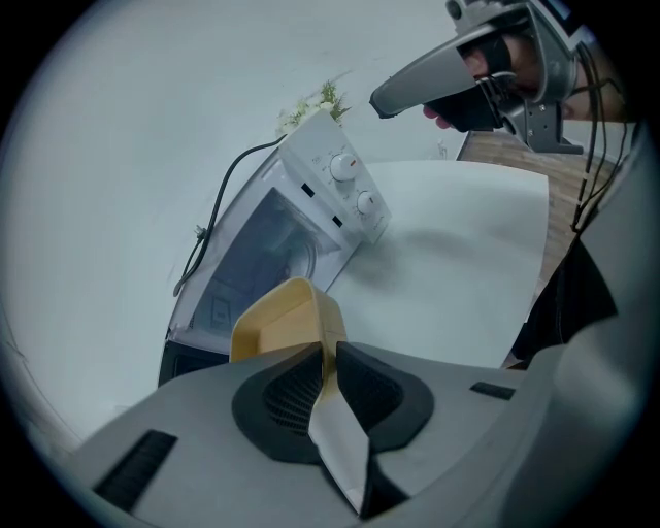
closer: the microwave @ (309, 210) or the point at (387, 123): The microwave @ (309, 210).
